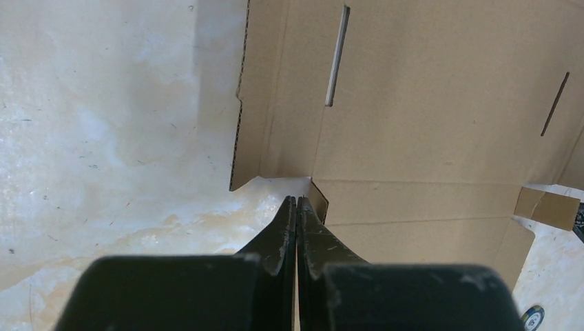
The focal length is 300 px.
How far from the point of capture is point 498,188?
0.777 feet

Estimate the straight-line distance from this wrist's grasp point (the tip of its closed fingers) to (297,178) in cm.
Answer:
2.3

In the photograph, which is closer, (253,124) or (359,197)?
(253,124)

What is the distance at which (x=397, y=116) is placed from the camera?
7.12 inches

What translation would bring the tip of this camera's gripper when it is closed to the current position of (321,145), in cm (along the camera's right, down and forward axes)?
(1.4, -3.0, 1.9)

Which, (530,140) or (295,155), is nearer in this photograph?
(295,155)

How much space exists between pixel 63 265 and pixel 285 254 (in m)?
0.123

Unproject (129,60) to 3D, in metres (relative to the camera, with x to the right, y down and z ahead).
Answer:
(-0.070, -0.044, 0.124)

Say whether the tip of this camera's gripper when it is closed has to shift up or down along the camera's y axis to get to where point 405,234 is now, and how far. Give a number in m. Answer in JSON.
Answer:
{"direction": "down", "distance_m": 0.030}

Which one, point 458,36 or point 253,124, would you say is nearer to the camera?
point 253,124

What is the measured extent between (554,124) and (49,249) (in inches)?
13.54

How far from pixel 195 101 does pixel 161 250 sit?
0.078 metres

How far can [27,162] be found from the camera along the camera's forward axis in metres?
0.121

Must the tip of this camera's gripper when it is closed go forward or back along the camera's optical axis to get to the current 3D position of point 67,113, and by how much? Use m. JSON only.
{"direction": "back", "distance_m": 0.028}

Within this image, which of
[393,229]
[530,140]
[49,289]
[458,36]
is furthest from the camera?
[530,140]

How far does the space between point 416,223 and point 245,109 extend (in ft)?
0.486

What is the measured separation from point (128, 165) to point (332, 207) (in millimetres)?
113

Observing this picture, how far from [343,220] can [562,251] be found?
0.284m

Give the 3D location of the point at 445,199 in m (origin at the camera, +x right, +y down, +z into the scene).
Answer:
(0.109, 0.025, 0.218)

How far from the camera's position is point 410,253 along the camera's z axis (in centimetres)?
22.2

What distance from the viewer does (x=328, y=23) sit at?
0.148m

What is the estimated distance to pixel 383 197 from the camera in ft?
0.643

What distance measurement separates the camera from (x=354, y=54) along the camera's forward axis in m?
0.158

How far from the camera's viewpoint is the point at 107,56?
0.394 feet

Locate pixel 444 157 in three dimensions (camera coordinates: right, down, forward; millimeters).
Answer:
(102, -6, 206)

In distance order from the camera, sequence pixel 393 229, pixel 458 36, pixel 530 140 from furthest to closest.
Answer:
pixel 530 140, pixel 393 229, pixel 458 36

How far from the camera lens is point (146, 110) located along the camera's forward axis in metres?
0.131
